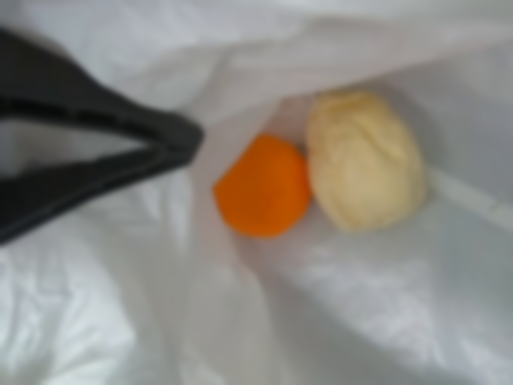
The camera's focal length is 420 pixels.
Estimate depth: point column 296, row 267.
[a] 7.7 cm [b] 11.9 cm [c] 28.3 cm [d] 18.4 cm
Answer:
c
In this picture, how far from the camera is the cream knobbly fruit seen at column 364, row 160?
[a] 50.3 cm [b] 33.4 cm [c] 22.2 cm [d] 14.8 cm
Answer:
c
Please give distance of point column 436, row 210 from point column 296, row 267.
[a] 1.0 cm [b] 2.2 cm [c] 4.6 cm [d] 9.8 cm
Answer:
d
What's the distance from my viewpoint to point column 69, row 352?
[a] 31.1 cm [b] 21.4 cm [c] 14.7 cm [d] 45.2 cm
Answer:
c
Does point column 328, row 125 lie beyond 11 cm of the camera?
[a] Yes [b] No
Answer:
a
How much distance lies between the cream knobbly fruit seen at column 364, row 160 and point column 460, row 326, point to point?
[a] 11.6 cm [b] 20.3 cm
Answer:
a
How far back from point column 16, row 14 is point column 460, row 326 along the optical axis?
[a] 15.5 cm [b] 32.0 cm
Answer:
a
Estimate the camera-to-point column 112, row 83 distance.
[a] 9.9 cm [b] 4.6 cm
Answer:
a
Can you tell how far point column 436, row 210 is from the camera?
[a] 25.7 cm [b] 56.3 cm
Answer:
a
